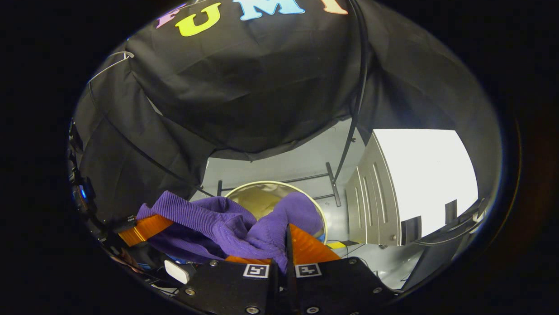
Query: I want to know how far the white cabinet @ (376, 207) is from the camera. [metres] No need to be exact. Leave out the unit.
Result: 0.31
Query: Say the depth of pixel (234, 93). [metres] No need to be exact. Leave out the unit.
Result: 0.72
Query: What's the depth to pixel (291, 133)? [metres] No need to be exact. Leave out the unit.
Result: 0.97
